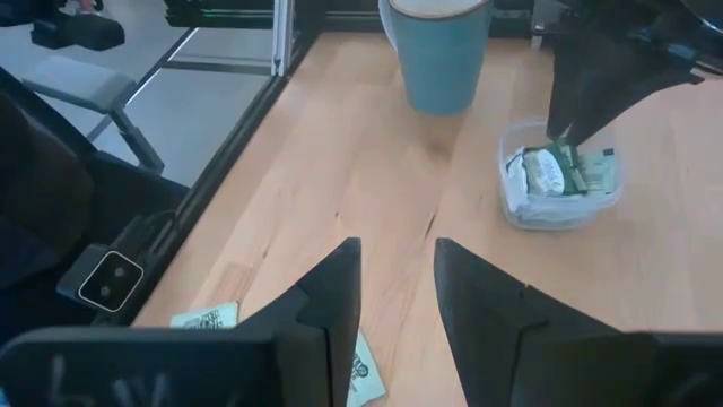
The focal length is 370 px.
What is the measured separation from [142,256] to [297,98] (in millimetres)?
258

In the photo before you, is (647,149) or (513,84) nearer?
(647,149)

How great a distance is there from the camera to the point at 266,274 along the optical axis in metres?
0.330

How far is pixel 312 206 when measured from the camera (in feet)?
1.205

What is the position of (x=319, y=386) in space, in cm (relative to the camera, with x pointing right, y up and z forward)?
(-0.7, -3.0, 5.9)

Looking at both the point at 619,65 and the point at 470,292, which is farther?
the point at 619,65

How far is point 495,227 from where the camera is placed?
31.8 centimetres

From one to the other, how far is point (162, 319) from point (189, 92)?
2.177 meters

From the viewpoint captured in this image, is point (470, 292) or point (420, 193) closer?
point (470, 292)

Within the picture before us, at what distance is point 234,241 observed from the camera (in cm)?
35.8

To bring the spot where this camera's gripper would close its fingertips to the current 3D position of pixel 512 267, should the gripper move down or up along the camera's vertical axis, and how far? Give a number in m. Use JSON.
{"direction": "down", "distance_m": 0.035}

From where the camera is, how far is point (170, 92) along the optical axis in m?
2.220

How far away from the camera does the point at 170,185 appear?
0.799 metres

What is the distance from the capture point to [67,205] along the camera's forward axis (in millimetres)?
644

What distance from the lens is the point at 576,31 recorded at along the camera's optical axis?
0.797 ft

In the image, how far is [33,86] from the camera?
0.791 m

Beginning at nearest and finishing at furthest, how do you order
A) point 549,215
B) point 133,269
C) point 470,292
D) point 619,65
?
point 470,292 < point 619,65 < point 549,215 < point 133,269

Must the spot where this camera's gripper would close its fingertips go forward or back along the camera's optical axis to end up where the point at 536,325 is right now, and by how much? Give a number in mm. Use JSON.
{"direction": "back", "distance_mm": 49}

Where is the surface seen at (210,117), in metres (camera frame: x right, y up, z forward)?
(-0.807, 0.456, 1.976)

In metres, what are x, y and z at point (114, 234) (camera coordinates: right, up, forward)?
(-0.463, -0.063, 0.686)

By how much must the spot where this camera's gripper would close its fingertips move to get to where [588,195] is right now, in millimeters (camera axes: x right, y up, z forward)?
(156, 23, 157)

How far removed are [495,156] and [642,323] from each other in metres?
0.182

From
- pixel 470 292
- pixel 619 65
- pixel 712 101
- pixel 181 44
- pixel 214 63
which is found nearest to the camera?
pixel 470 292

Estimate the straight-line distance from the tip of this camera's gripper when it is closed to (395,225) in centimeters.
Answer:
22.9

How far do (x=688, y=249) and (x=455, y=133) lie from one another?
216mm

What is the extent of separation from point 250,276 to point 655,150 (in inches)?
15.32
